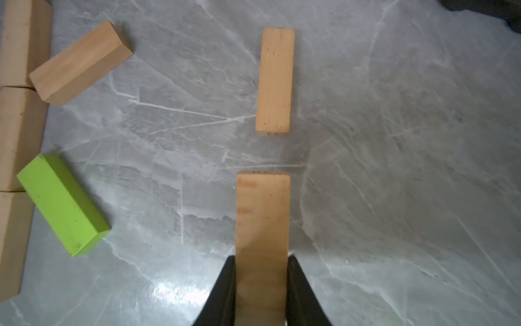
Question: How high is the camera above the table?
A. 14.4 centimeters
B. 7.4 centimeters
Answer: A.

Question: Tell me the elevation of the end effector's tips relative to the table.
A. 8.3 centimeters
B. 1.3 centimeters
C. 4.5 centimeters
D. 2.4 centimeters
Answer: C.

